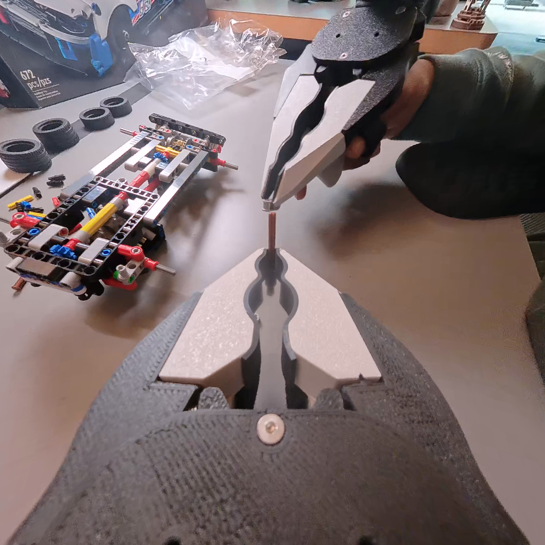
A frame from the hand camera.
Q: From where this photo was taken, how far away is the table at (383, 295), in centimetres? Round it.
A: 20 centimeters
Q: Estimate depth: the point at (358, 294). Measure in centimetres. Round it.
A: 20 centimeters
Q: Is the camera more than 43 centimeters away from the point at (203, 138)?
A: nope
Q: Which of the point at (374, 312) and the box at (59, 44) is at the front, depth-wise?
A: the point at (374, 312)
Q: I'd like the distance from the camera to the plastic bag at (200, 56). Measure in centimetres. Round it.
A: 43 centimeters
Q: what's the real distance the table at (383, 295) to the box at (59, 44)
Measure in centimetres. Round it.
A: 59 centimeters
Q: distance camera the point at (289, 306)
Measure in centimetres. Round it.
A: 10 centimeters
